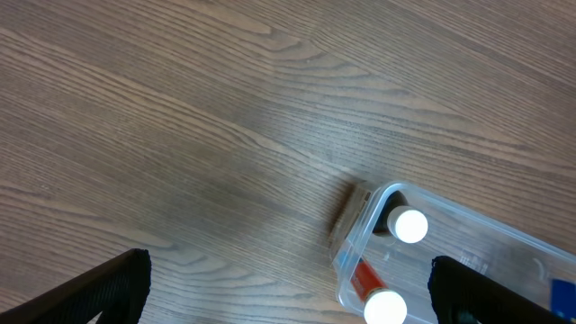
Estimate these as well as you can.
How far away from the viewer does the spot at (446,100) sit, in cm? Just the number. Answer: 36.9
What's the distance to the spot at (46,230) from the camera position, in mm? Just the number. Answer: 338
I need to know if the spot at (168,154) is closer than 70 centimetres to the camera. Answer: Yes
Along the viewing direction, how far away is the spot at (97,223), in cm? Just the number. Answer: 34.2
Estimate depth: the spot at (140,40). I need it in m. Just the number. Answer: 0.334
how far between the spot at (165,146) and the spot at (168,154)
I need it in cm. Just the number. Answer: 1.0
